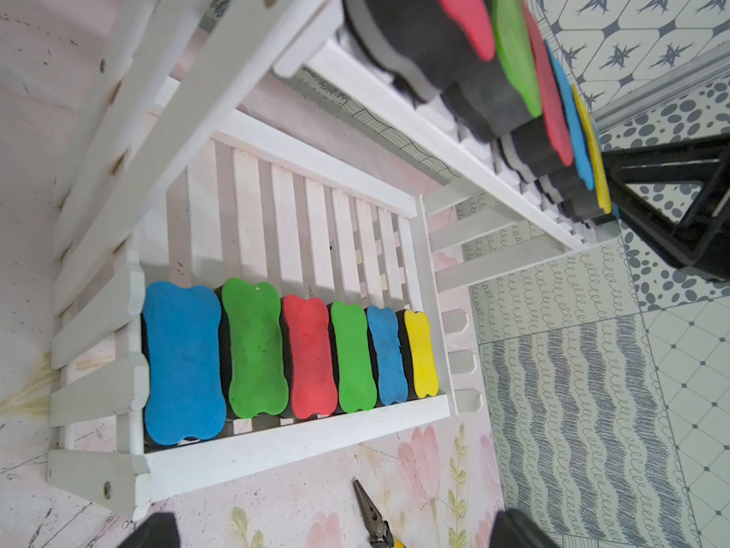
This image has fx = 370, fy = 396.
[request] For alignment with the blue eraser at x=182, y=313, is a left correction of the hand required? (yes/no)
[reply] yes
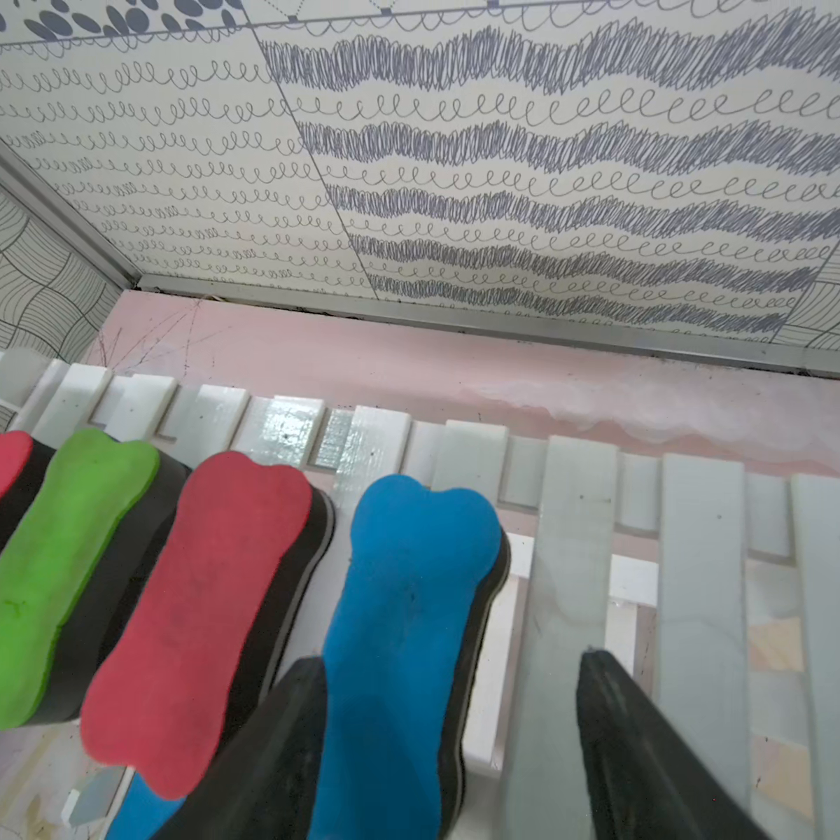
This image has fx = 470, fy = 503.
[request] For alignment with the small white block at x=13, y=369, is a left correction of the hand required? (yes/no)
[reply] yes
